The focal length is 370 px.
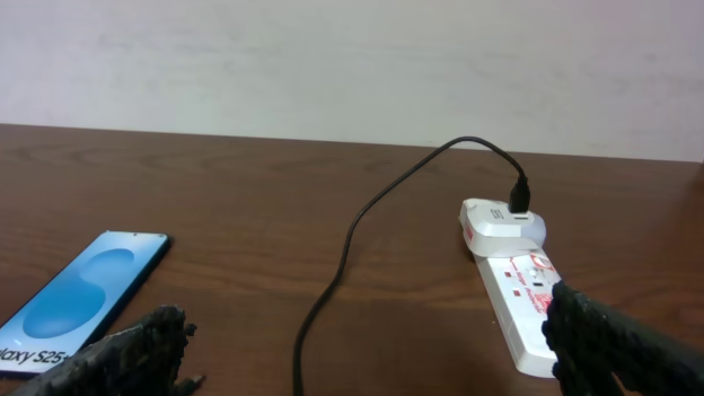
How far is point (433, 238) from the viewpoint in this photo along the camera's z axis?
0.40m

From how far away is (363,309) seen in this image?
1.001 ft

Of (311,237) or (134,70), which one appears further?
(134,70)

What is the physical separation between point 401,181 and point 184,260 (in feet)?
0.91

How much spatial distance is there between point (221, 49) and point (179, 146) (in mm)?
160

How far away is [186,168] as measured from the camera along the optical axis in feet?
1.64

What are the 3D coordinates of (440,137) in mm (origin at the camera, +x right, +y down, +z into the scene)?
(145, -100, 600)

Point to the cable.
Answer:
(339, 272)

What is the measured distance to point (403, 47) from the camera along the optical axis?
0.54m

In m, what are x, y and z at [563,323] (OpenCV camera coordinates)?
(0.050, 0.030, 0.086)

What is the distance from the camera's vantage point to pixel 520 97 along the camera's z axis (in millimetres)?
561

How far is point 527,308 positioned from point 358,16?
0.44 m

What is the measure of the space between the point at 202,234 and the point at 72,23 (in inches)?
17.03

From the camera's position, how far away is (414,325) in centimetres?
29.4

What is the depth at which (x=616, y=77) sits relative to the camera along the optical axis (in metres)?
0.54

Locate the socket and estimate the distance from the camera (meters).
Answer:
[519,301], 0.287 meters

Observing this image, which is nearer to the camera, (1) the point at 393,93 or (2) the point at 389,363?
(2) the point at 389,363

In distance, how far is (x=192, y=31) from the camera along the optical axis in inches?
21.30

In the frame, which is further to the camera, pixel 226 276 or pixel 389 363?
pixel 226 276
